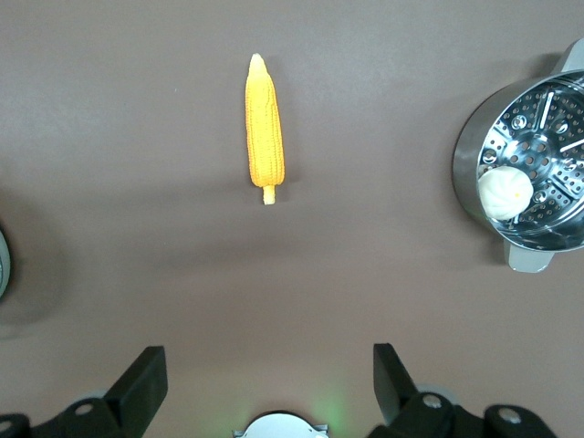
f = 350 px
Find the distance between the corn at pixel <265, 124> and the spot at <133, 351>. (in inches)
18.7 in.
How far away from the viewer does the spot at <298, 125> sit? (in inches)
20.6 in.
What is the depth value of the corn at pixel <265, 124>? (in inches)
19.2 in.
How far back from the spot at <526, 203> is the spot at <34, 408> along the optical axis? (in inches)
7.1 in.
